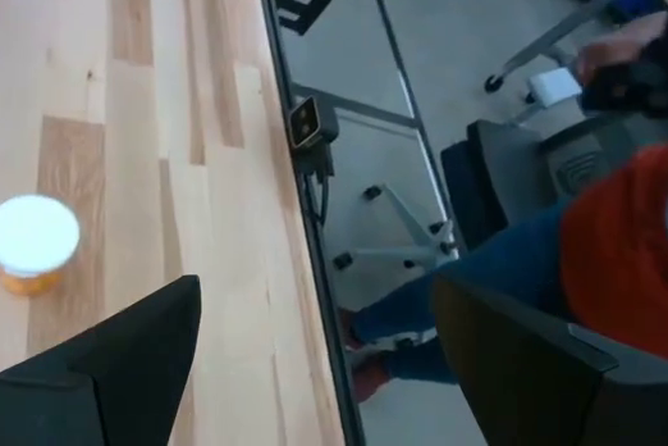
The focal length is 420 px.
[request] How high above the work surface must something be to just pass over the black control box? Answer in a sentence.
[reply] It reaches 2.1 in.
